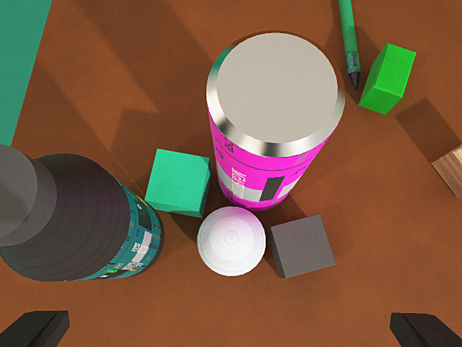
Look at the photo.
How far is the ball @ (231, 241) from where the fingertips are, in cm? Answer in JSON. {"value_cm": 13.0}
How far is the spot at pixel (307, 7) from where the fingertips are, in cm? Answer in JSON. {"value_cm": 28.2}
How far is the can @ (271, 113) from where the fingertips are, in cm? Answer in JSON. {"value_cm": 7.7}
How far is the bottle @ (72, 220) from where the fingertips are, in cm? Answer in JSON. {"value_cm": 7.6}
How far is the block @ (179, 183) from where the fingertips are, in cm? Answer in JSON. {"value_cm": 15.4}
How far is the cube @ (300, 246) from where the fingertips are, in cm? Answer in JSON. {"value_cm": 14.7}
